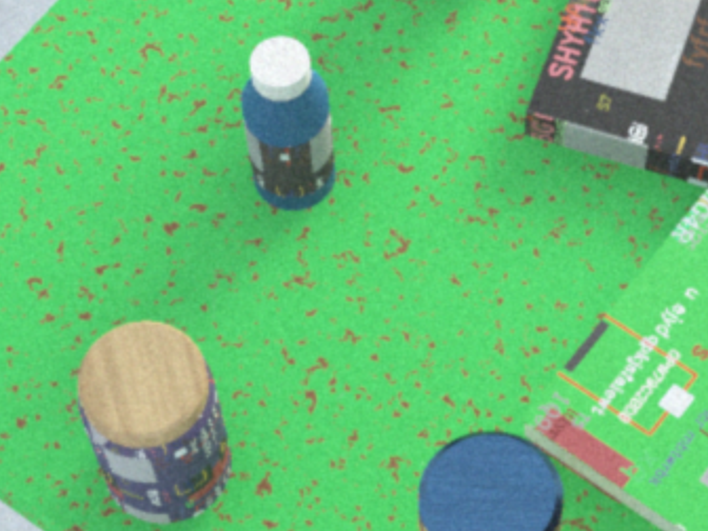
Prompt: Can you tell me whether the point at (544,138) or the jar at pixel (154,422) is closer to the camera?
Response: The jar at pixel (154,422).

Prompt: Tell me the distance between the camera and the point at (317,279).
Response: 114.3 cm.

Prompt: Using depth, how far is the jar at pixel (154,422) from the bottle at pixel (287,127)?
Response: 18.8 cm.

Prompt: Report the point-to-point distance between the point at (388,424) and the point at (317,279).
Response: 9.5 cm.

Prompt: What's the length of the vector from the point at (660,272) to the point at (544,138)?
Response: 11.2 cm.

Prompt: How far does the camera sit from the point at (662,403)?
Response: 107.7 cm.

